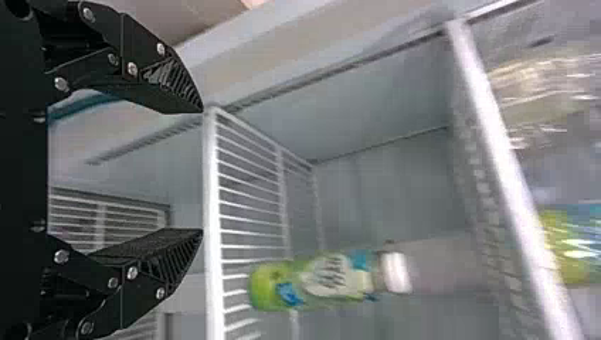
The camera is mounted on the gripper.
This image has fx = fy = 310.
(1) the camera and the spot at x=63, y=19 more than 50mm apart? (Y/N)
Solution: Y
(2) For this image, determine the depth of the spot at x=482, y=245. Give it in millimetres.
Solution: approx. 487mm
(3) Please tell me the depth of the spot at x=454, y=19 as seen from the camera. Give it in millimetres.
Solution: approx. 272mm
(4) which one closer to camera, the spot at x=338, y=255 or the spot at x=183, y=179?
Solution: the spot at x=338, y=255
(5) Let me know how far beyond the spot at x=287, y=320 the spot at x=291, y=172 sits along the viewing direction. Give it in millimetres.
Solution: approx. 139mm
